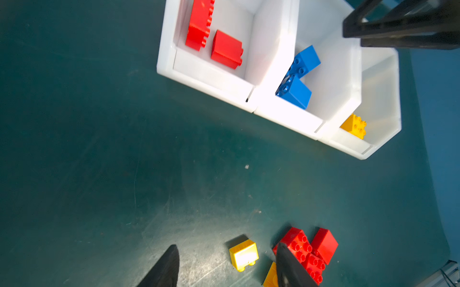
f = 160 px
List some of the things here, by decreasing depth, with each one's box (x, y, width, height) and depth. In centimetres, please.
white plastic bin: [320, 48, 82, 111], 27.8 cm
yellow toy brick: [340, 114, 27, 25], 26.8 cm
blue toy brick: [286, 45, 35, 33], 24.8 cm
red toy brick: [311, 228, 27, 37], 24.6 cm
white plastic bin: [249, 0, 112, 139], 23.4 cm
blue toy brick: [276, 75, 36, 34], 22.5 cm
red toy brick: [302, 253, 23, 22], 22.3 cm
red toy brick: [273, 227, 39, 36], 22.2 cm
red toy brick: [211, 30, 32, 39], 21.5 cm
white plastic bin: [157, 0, 142, 112], 21.0 cm
yellow toy brick: [229, 239, 30, 33], 19.3 cm
red toy brick: [185, 0, 30, 51], 18.8 cm

